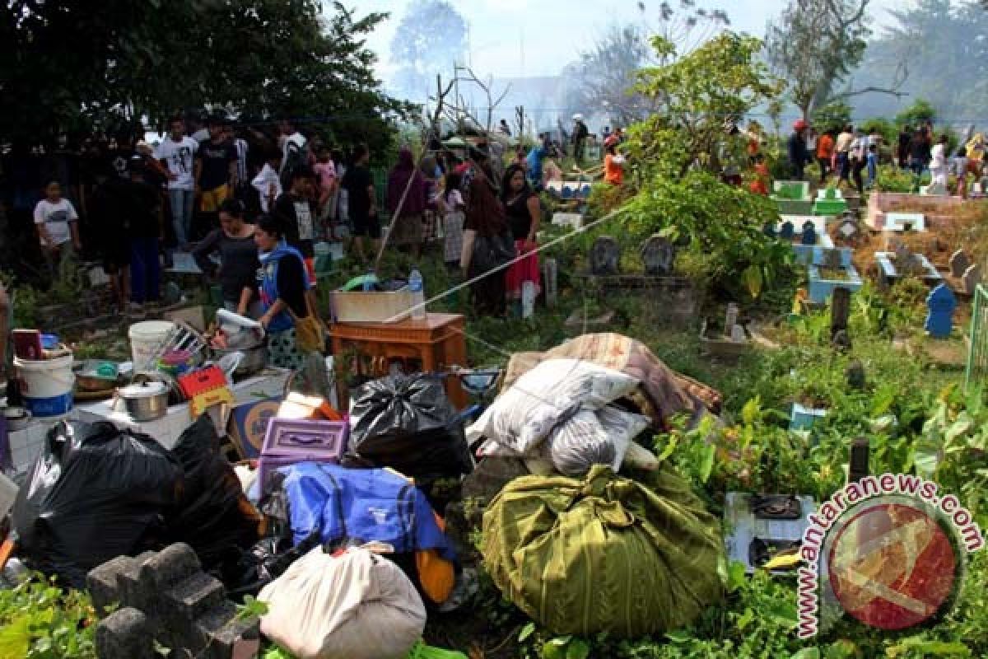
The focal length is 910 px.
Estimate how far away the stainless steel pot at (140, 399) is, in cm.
495.7
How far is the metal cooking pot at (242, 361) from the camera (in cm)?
582.0
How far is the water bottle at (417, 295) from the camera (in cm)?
629.7
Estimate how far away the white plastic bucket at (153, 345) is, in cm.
562.5
